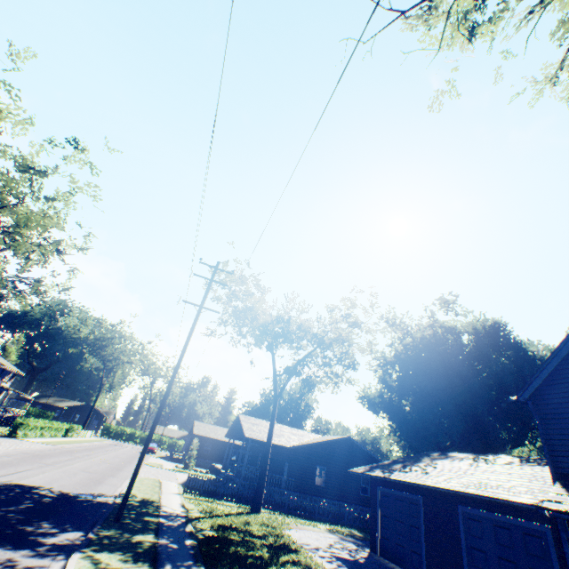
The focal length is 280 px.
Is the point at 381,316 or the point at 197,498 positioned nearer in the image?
the point at 197,498

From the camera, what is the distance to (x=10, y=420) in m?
37.5

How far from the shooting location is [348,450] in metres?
29.3

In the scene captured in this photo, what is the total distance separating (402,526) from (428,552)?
1.82 m

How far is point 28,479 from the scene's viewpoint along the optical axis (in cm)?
1395

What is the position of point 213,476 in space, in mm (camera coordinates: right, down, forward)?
(-9122, 24728, 36719)

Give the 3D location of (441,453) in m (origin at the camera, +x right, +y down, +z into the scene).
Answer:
(10.19, 10.99, 18.47)

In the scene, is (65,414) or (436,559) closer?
(436,559)

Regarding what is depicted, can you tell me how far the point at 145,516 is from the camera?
38.8 ft

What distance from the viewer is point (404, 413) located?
36906 millimetres

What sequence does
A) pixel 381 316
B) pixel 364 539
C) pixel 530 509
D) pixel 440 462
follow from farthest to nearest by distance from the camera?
pixel 381 316 > pixel 364 539 > pixel 440 462 > pixel 530 509

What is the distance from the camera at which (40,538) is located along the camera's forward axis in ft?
26.2

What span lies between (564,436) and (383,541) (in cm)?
1084

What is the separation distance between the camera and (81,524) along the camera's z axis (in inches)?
382

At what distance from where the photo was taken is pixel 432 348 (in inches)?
1549

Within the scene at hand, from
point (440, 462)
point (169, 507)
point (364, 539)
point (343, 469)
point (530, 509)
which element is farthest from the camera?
point (343, 469)

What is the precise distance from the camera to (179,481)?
2497cm

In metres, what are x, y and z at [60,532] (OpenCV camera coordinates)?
(-6.88, 7.59, 8.72)

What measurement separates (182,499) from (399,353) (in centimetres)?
3233

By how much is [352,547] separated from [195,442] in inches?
1040

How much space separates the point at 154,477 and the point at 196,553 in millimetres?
17673

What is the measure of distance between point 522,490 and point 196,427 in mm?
51889

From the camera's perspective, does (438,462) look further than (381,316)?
No
